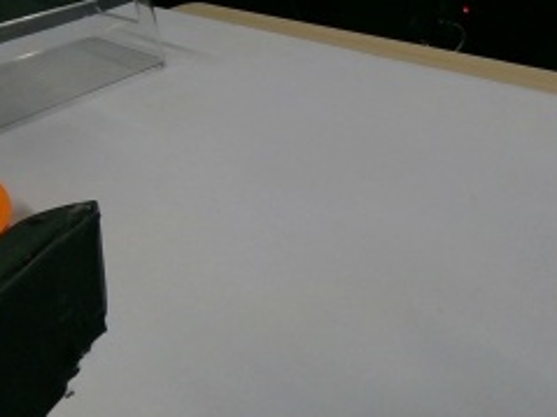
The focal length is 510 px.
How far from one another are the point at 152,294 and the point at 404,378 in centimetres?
12.2

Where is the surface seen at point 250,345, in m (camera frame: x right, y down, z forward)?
(-0.011, 0.058, 0.218)

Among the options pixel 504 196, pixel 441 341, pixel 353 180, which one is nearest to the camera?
pixel 441 341

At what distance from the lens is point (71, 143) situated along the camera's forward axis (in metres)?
0.379

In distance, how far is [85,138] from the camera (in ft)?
1.253

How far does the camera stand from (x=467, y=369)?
0.199m

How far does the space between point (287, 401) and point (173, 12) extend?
1.860 ft

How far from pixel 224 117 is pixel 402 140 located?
13.7 cm

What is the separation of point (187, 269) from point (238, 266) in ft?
0.086

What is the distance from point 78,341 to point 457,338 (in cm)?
17.0

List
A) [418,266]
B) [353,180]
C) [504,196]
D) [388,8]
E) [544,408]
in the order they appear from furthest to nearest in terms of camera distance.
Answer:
[388,8] → [353,180] → [504,196] → [418,266] → [544,408]

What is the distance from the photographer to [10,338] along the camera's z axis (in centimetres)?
6.4

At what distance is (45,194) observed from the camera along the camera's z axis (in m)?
0.327

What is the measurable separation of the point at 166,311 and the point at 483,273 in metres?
0.149

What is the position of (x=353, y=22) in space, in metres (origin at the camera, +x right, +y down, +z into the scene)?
(0.230, -0.573, 1.516)

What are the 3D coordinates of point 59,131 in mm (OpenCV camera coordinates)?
(-169, -60, 395)

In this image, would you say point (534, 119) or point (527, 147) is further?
point (534, 119)

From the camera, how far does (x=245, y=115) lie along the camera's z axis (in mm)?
390

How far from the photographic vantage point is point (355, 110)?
1.251 ft

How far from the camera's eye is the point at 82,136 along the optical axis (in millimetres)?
387

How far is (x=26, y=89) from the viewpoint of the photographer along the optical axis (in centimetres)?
40.8

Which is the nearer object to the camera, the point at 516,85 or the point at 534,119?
the point at 534,119
